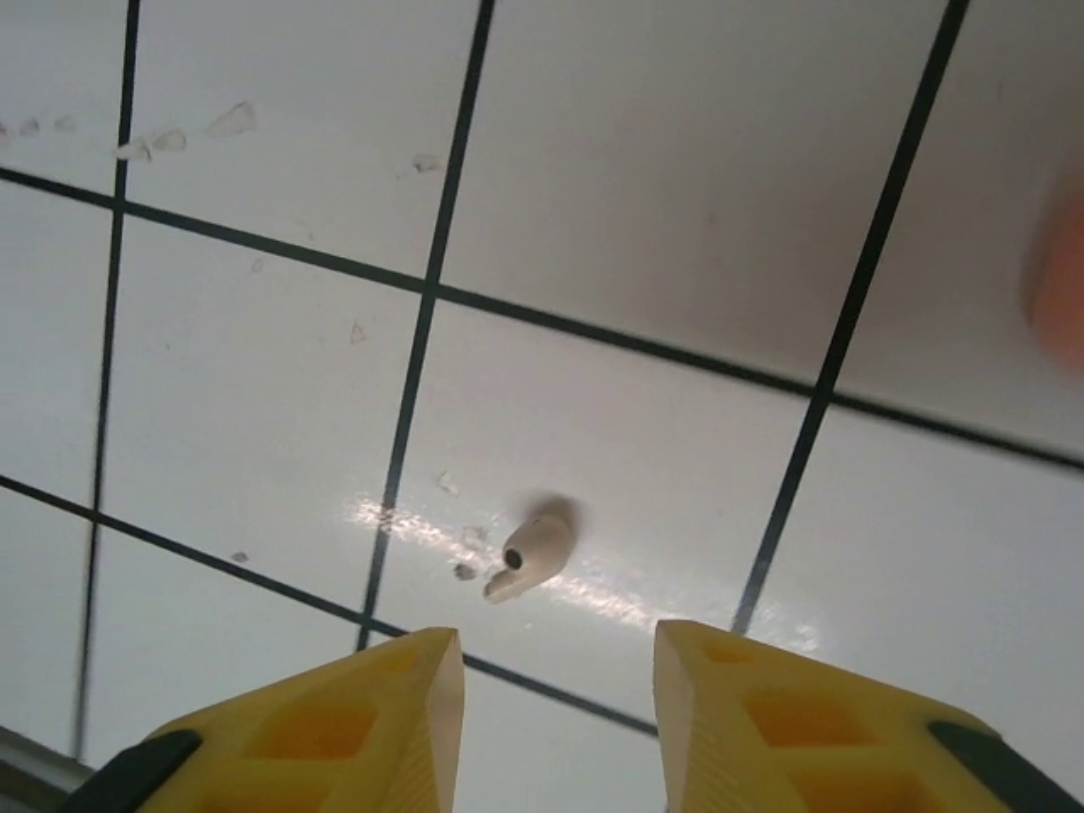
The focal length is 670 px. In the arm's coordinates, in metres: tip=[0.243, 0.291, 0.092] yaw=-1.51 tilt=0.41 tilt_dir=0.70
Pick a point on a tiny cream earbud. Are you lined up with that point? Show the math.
Tiny cream earbud: at (536, 554)
Spot straight below the gripper: (632, 504)
Offset right in the picture ~ -0.023 m
Offset up in the picture ~ -0.011 m
Picture right, in the arm's axes = (cos(yaw), sin(yaw)) = (cos(-1.51), sin(-1.51)) = (0.061, -0.998)
Picture up, in the arm's axes = (-sin(yaw), cos(yaw)) = (0.998, 0.061)
Move = offset right * picture right + offset up * picture up = -0.023 * (0.061, -0.998) + (-0.011) * (0.998, 0.061) = (-0.012, 0.022) m
Goal = tip + move = (0.243, 0.291) + (-0.012, 0.022) = (0.231, 0.313) m
Distance to move = sqrt((-0.012)**2 + 0.022**2) = 0.025 m
Lined up (within 0.02 m)? 0.025 >= 0.02, so no
